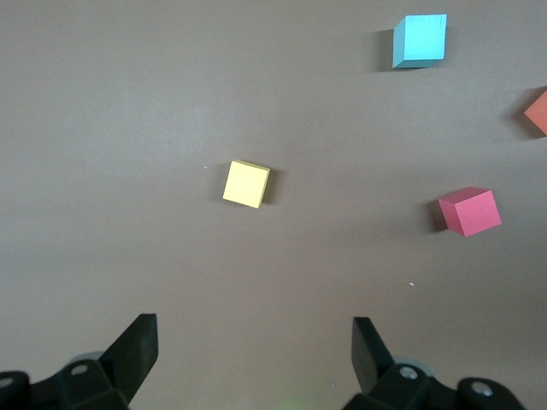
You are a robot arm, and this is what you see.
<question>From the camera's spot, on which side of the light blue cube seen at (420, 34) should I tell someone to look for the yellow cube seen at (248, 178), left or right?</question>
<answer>Left.</answer>
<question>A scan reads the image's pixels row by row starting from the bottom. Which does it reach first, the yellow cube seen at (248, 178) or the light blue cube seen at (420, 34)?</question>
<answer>The yellow cube.</answer>
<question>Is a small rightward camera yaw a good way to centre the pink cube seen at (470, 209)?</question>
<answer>Yes.</answer>
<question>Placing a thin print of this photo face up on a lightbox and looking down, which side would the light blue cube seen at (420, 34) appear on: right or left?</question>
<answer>Right.</answer>
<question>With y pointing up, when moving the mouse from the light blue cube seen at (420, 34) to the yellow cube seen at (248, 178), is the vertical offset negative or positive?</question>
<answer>Negative.</answer>
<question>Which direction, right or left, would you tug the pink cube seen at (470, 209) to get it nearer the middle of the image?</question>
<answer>Left.</answer>
